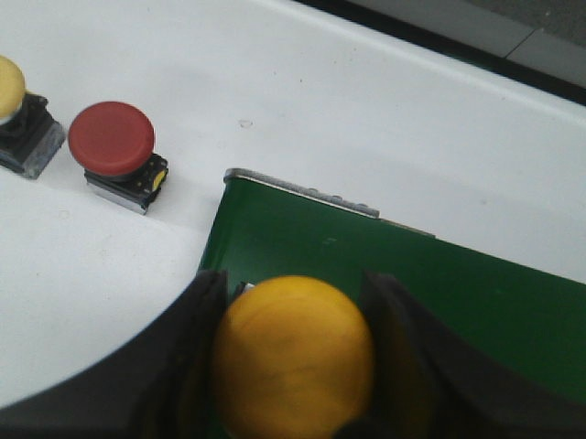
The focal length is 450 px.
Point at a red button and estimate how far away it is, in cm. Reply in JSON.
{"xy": [111, 133], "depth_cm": 21.0}
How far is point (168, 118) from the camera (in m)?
0.297
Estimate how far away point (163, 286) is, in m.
0.264
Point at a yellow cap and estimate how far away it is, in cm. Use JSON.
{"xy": [11, 75], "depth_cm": 20.9}
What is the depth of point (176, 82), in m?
0.307
